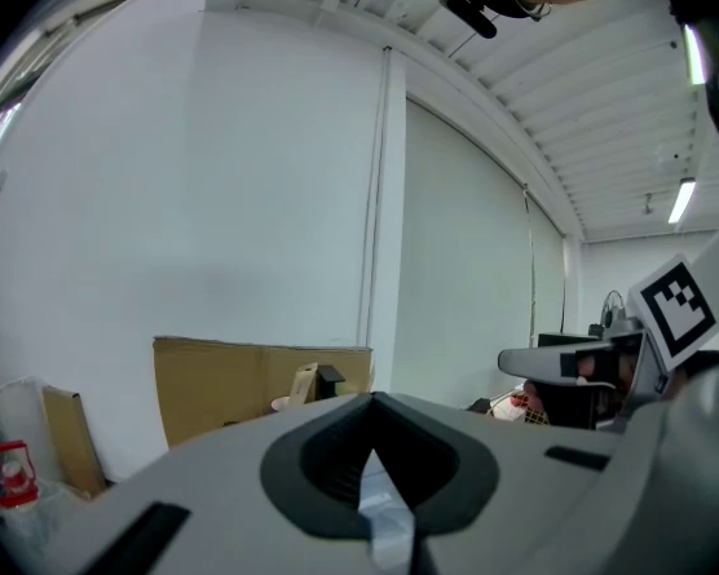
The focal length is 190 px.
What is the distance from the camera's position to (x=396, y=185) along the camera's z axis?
65.8 cm

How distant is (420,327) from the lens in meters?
0.882

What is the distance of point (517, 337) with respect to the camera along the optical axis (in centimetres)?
130.1

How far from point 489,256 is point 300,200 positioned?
1223 millimetres

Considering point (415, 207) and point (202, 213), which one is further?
point (415, 207)

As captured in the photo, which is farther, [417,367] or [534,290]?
[534,290]

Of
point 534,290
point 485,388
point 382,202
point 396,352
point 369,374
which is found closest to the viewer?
point 369,374

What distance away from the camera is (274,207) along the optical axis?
517 millimetres

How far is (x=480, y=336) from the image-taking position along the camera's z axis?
3.518 ft

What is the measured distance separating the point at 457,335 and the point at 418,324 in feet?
0.975

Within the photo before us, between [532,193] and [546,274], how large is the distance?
3.141ft

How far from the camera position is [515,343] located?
50.41 inches

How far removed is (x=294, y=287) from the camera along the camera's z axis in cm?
52.8

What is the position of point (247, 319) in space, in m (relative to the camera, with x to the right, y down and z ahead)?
(-0.296, 0.082, 0.474)

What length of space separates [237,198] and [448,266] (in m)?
0.970

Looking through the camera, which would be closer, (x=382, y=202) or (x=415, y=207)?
(x=382, y=202)

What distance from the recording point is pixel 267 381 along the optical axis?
45.0 centimetres

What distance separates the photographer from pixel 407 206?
0.910m

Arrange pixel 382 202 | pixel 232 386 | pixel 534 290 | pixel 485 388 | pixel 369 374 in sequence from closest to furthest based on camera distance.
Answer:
pixel 232 386 < pixel 369 374 < pixel 382 202 < pixel 485 388 < pixel 534 290

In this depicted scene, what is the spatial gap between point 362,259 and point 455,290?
653 mm

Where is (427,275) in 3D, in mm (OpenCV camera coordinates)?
(332, -60, 923)

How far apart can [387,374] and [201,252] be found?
65.0 cm

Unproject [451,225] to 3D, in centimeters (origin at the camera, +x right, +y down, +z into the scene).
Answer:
(52.6, -36.3, 103.0)
